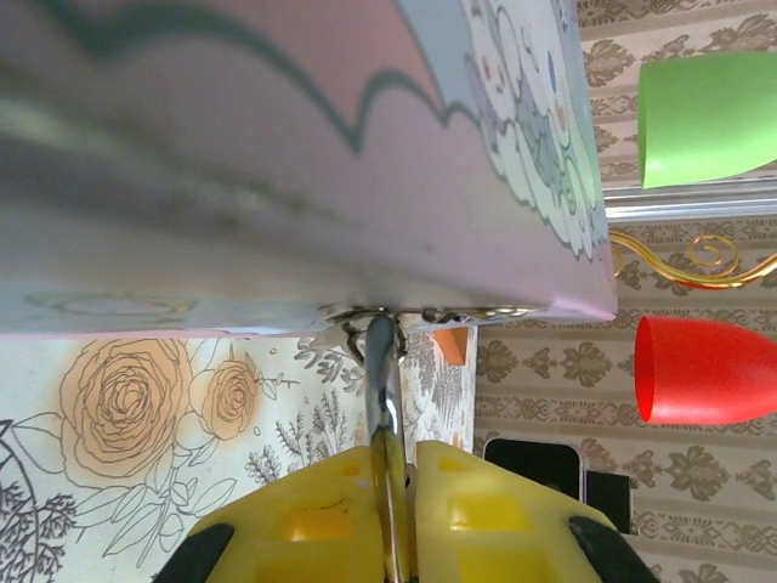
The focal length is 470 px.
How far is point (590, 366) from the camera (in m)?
0.706
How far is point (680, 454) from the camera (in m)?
0.637
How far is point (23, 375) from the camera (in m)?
0.095
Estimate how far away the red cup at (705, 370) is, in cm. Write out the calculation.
True size ≈ 7.7 cm
Edge pixels: (705, 321), (705, 424)
Size in pixels = 424 - 321 = 103 px
Distance = focal length · true size / size in pixels = 470 · 7.7 / 103 = 35.1 cm
